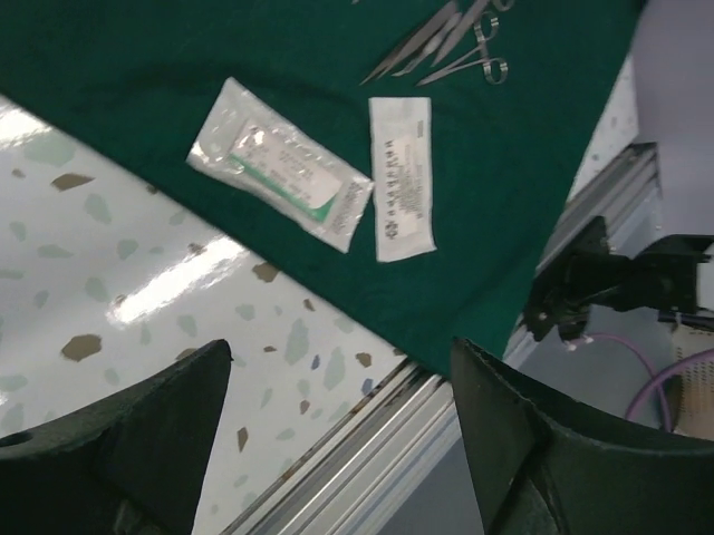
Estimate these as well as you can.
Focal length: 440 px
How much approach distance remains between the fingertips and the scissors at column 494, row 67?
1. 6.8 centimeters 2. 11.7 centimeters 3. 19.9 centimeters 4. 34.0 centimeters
4.

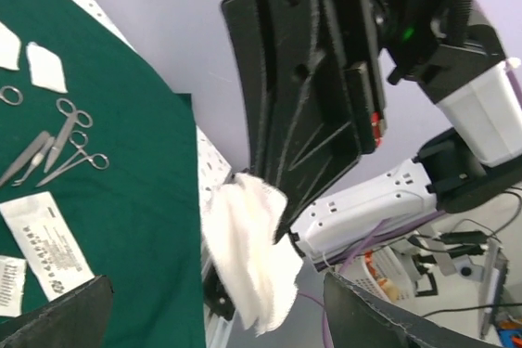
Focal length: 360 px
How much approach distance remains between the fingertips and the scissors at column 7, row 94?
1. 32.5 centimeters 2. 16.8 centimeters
1.

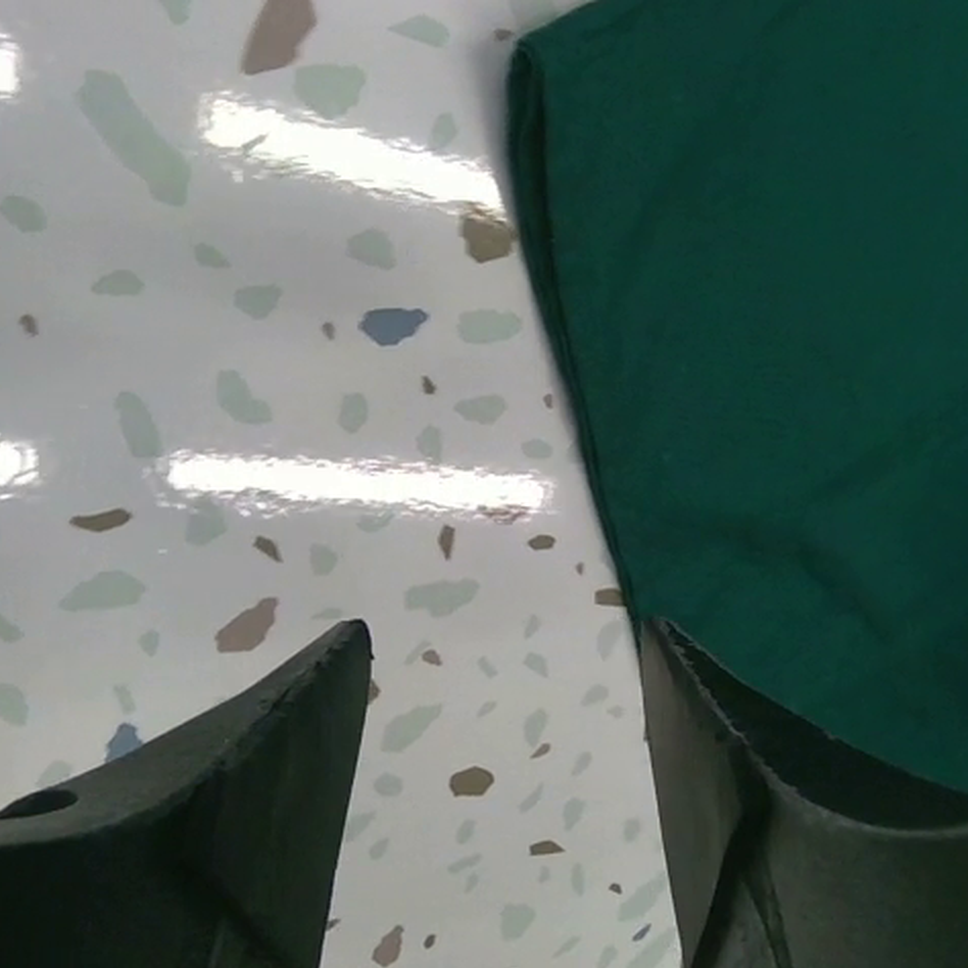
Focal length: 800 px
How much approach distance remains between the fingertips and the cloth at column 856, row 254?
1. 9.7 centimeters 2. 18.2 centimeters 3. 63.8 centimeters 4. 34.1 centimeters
2.

